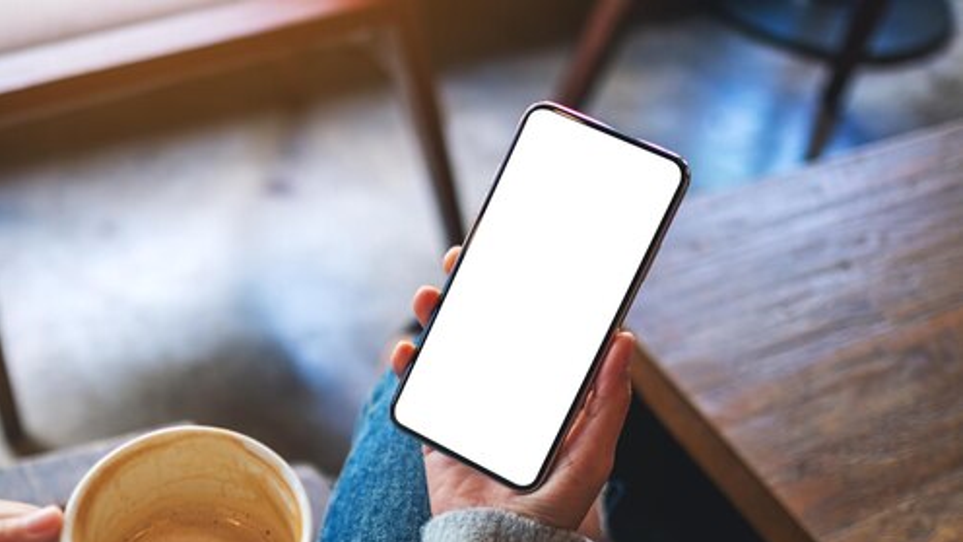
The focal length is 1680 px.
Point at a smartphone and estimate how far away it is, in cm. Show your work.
Pixel: (538, 294)
Edge pixels: (461, 457), (616, 135)
Size in the image = √((616 - 461)² + (457 - 135)²) = 357 px
Actual size ≈ 15.2 cm
Depth = focal length × actual size / size in the image = 1680 × 15.2 / 357 = 71.5 cm
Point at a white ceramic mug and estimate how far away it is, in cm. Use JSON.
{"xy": [127, 508], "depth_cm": 62.8}
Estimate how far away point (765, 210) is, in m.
0.948
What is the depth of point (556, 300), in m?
0.710
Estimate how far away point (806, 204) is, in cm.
95.0
